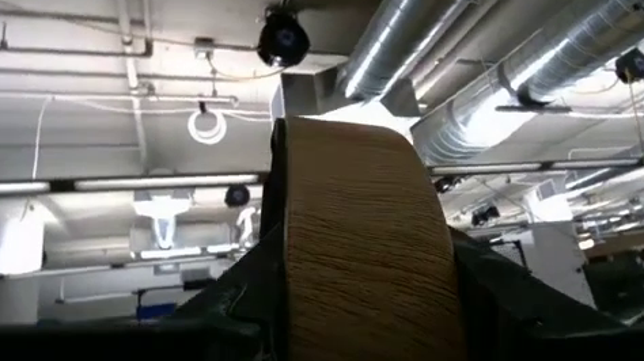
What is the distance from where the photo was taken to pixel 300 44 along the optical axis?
7.512 ft

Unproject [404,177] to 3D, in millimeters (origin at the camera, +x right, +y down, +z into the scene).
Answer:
(19, -1, 103)

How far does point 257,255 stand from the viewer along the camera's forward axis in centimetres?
9.1

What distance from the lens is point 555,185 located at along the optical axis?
15.093 ft

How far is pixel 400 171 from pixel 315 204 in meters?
0.024

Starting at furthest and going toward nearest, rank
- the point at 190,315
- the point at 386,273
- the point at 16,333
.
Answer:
the point at 386,273 → the point at 190,315 → the point at 16,333

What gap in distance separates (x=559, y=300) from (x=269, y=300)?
48 millimetres

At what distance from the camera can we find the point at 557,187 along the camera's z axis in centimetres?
459.1

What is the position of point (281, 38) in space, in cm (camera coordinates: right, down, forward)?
(-20.7, -73.7, 225.9)

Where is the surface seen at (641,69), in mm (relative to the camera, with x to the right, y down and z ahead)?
(2383, -824, 3176)

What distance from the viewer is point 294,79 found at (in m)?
2.730

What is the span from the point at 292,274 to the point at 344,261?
0.41 inches

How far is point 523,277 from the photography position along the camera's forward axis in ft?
0.270

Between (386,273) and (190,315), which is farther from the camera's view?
(386,273)

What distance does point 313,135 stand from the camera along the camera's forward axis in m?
0.112

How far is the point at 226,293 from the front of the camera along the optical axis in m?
0.073

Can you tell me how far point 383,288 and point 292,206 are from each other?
25 millimetres

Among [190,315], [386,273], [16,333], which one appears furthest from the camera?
[386,273]

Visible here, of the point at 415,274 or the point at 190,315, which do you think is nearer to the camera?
the point at 190,315

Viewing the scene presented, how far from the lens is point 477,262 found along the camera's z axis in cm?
9.1
